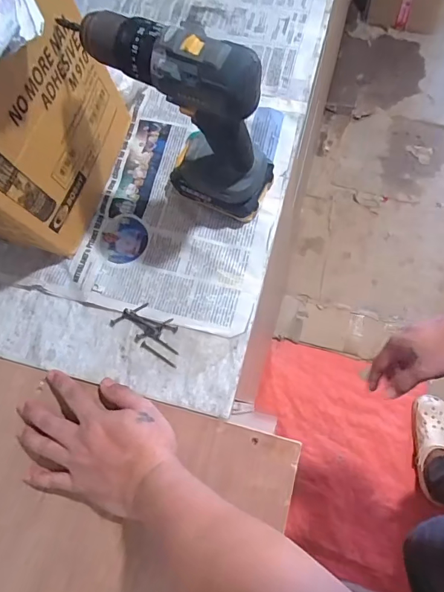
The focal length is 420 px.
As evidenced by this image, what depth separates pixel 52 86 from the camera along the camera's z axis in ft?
1.34

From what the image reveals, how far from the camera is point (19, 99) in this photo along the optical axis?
1.232 feet

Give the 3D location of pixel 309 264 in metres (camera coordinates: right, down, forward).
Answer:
(0.296, -0.105, 1.403)

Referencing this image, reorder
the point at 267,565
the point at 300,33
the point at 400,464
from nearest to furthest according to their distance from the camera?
the point at 267,565
the point at 300,33
the point at 400,464

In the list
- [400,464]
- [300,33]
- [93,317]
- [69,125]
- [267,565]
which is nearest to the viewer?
[267,565]

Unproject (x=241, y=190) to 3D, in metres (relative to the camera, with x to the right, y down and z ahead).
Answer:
(0.022, -0.118, 0.464)

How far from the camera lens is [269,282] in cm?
139.0

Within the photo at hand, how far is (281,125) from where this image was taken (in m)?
0.55

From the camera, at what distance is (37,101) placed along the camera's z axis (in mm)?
397

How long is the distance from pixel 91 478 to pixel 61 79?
39.7 centimetres

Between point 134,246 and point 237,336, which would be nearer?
point 237,336

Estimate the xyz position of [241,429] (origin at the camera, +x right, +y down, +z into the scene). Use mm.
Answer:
(21, 144, 460)

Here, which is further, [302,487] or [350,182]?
[350,182]

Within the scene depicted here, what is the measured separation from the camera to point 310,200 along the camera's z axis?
4.782ft

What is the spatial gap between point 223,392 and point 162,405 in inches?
2.71

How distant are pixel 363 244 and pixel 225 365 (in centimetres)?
107.2

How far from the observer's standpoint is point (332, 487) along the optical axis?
4.109 feet

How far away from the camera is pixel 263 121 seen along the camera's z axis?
543 mm

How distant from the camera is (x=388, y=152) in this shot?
4.911 feet

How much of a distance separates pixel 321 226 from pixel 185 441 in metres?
1.11

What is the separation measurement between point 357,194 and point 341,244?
207mm

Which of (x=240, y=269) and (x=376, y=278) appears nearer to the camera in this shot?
(x=240, y=269)

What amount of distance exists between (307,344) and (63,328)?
97.2 cm
